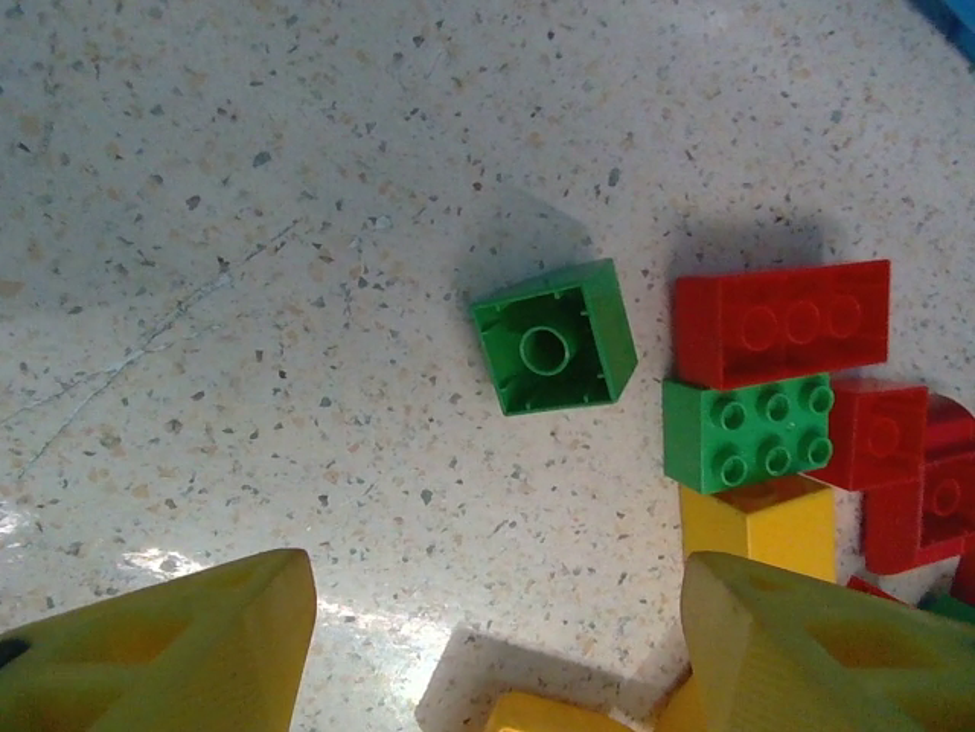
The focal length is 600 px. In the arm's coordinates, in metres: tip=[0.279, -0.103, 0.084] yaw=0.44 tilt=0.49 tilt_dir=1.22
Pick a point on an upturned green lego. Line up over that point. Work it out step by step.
Upturned green lego: pixel (550, 340)
Spot straight below the gripper: (401, 457)
Offset right in the image ≈ 0.038 m
Offset up in the image ≈ 0.032 m
Image right, in the arm's axes = (cos(yaw), sin(yaw)) = (cos(0.44), sin(0.44)) = (0.905, 0.426)
Image up, in the arm's axes = (-sin(yaw), cos(yaw)) = (-0.426, 0.905)
Move = offset right * image right + offset up * image up = 0.038 * (0.905, 0.426) + 0.032 * (-0.426, 0.905) = (0.021, 0.045) m
Target = tip + move = (0.279, -0.103) + (0.021, 0.045) = (0.300, -0.058) m
Distance to move = sqrt(0.021^2 + 0.045^2) = 0.050 m
Lined up already (within 0.02 m)? 0.050 >= 0.02, so no
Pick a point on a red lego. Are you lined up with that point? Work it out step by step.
Red lego: pixel (782, 319)
Spot straight below the gripper: (401, 457)
Offset right in the image ≈ 0.106 m
Offset up in the image ≈ 0.036 m
Image right, in the arm's axes = (cos(yaw), sin(yaw)) = (cos(0.44), sin(0.44)) = (0.905, 0.426)
Image up, in the arm's axes = (-sin(yaw), cos(yaw)) = (-0.426, 0.905)
Move = offset right * image right + offset up * image up = 0.106 * (0.905, 0.426) + 0.036 * (-0.426, 0.905) = (0.081, 0.078) m
Target = tip + move = (0.279, -0.103) + (0.081, 0.078) = (0.360, -0.025) m
Distance to move = sqrt(0.081^2 + 0.078^2) = 0.112 m
Lined up (within 0.02 m)? 0.112 >= 0.02, so no
